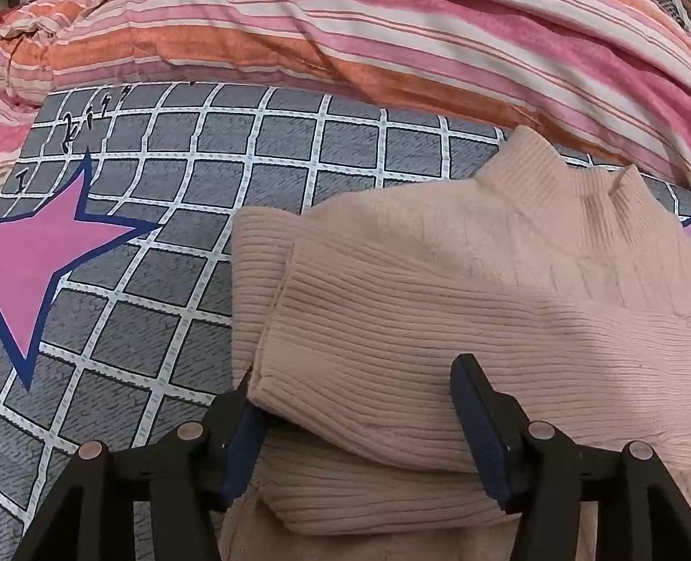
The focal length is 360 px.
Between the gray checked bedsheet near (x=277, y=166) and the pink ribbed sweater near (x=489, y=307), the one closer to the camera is the pink ribbed sweater.
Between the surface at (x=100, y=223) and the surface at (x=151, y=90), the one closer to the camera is the surface at (x=100, y=223).
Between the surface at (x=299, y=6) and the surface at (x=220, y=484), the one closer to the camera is the surface at (x=220, y=484).
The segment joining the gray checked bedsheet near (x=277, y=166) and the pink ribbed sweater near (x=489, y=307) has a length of 0.152 meters.
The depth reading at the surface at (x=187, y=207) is 0.204 meters.
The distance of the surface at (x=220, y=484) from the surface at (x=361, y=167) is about 0.190 meters.
